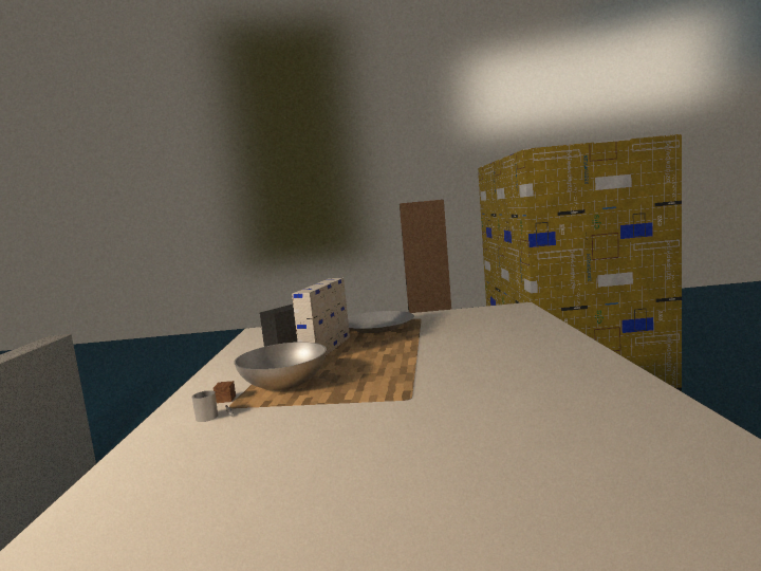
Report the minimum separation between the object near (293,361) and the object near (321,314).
3.3cm
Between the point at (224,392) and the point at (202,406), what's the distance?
7.8cm
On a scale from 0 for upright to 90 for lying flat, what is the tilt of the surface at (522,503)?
90°
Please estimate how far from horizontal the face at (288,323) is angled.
90°
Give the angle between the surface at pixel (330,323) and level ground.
90°
